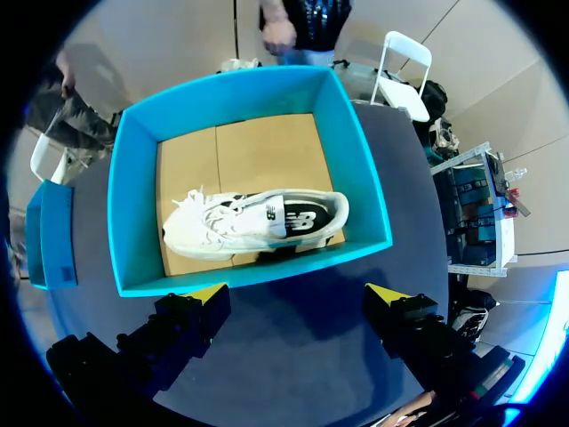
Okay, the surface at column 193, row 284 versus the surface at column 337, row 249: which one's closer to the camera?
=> The surface at column 193, row 284 sits closer.
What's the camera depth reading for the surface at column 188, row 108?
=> Roughly 24.9 centimeters.
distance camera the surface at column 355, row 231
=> Estimated at 29.8 centimeters.
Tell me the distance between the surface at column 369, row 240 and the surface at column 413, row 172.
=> The distance is about 29.0 centimeters.
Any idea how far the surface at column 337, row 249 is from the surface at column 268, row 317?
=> ~18.5 centimeters
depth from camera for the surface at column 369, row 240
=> Roughly 25.7 centimeters.
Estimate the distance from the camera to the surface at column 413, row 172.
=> I'd say 40.6 centimeters.
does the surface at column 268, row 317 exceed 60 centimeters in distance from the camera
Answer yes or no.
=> no
